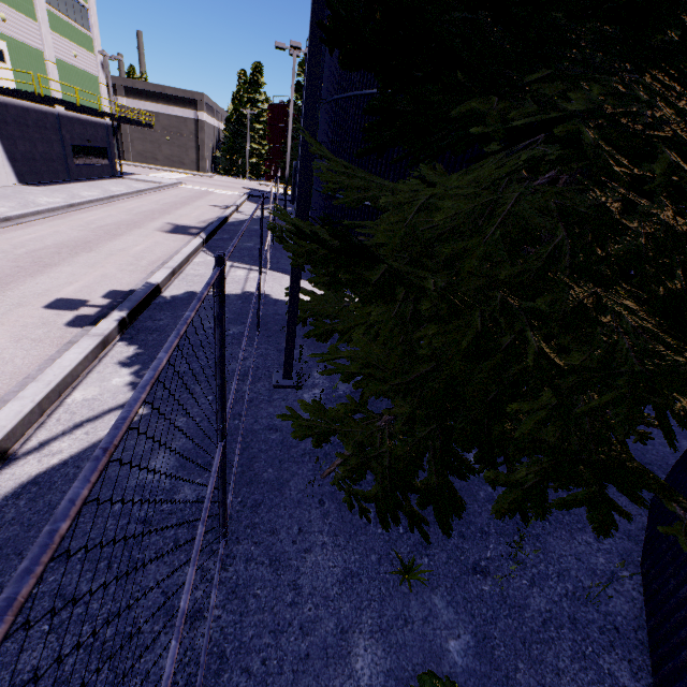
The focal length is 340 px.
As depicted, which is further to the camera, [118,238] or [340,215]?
[118,238]

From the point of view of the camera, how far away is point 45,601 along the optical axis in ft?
10.2

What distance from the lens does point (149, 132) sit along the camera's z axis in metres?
52.7

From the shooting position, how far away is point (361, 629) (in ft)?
10.6

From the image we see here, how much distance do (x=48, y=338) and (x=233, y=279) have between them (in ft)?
19.1

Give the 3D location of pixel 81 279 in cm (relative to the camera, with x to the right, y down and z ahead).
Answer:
(-768, -187, 1005)

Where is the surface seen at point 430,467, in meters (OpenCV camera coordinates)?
(0.91, 1.29, 3.58)

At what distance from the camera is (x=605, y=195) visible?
336 cm

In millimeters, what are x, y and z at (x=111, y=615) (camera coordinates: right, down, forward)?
(-2071, 2425, 3061)

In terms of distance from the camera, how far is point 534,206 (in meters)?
3.92

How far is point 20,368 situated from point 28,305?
3.09 meters

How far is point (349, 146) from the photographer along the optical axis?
11680mm

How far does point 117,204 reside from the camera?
70.9 ft

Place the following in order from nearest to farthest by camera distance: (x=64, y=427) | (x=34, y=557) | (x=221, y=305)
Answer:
(x=34, y=557) → (x=221, y=305) → (x=64, y=427)

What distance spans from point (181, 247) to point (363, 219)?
8037 mm

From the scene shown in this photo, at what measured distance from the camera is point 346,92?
11531 mm

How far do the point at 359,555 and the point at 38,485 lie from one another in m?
3.99

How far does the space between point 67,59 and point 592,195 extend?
38.4 meters

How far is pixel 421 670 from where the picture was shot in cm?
303

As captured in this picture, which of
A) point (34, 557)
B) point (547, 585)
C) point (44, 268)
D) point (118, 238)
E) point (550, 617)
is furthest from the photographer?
point (118, 238)

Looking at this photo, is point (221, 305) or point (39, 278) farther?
point (39, 278)

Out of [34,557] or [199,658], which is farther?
[199,658]

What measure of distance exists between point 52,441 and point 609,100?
7785 mm
